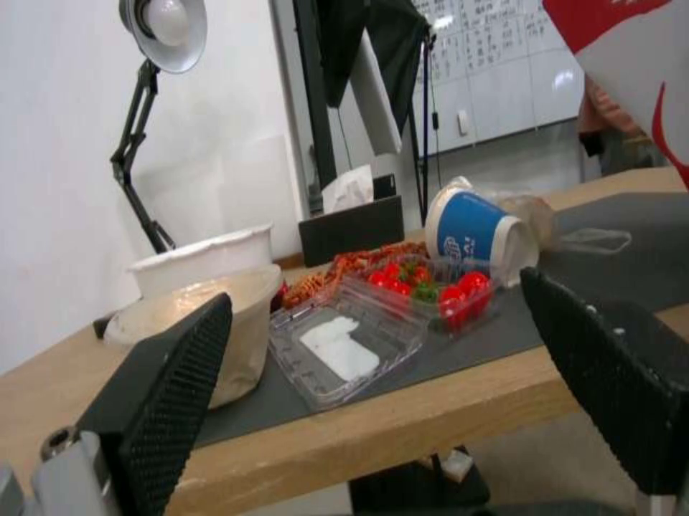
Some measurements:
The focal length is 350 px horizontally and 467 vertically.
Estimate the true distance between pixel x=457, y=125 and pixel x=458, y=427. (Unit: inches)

Approx. 103.2 inches.

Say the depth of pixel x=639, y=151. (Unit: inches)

Approx. 63.0 inches.

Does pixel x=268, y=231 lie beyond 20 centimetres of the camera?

Yes.

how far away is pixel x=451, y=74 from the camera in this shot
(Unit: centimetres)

Approx. 253.3 centimetres.

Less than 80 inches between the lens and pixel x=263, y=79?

Yes.

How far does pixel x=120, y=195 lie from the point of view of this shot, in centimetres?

Approx. 79.4 centimetres.

